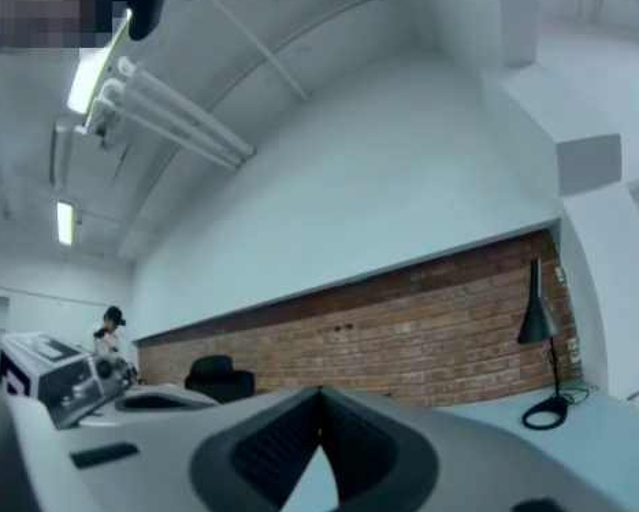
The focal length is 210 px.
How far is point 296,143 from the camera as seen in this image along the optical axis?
143.8cm

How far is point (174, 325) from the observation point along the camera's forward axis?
69.63 inches

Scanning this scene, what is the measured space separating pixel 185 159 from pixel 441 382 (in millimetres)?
2847

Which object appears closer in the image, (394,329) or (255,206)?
(394,329)

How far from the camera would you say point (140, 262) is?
313.0 centimetres

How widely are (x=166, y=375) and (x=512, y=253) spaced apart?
3398 millimetres

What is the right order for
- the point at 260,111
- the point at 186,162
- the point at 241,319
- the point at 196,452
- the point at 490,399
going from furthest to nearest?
the point at 186,162, the point at 260,111, the point at 241,319, the point at 490,399, the point at 196,452

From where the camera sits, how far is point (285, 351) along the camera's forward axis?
115.9 centimetres

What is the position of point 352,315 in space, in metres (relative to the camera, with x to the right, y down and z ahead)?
(0.169, 0.303, 1.010)

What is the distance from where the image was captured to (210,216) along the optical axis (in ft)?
6.003

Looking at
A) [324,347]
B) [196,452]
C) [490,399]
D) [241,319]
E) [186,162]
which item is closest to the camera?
[196,452]

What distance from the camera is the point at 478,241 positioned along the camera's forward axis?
70.3 cm

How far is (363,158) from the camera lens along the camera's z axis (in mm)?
1084

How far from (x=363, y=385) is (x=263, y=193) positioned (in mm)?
1382

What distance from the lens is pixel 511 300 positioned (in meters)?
0.654

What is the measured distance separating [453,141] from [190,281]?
2190mm

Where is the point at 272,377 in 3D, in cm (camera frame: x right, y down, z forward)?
(-30.3, 76.4, 115.2)

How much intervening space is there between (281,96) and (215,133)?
25.57 inches

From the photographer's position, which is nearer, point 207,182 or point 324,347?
point 324,347

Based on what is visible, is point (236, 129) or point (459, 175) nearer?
point (459, 175)

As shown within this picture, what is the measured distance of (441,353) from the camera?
29.26 inches

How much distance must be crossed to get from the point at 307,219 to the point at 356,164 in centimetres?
40.8

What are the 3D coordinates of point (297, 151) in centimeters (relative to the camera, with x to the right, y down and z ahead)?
(-15.4, -74.2, 139.8)
